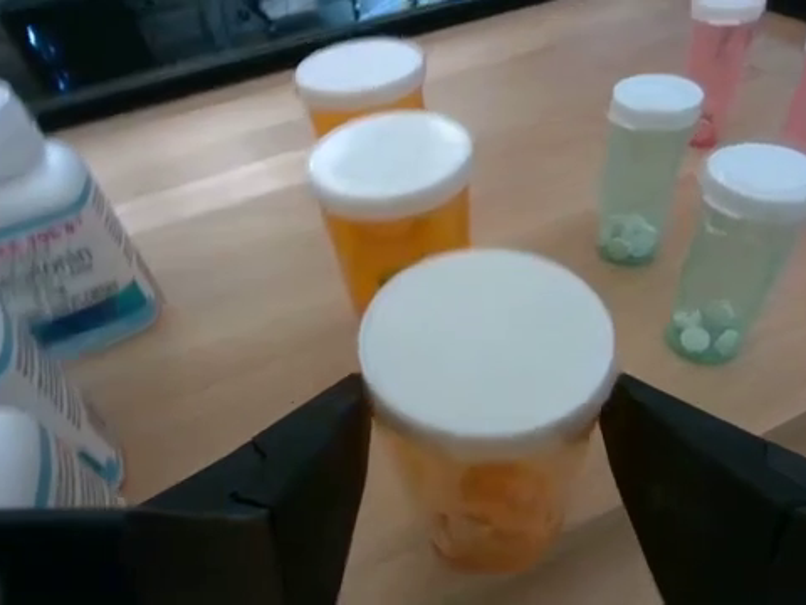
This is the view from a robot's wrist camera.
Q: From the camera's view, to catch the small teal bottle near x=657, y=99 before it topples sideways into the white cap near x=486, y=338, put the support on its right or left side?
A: left
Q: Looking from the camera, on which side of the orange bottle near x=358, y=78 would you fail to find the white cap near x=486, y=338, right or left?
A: left
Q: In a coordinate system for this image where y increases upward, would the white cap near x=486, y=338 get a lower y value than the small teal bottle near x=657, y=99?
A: yes
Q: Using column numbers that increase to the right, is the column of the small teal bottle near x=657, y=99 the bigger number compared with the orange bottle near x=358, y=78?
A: yes
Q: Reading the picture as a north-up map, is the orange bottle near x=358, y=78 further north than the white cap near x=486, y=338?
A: yes
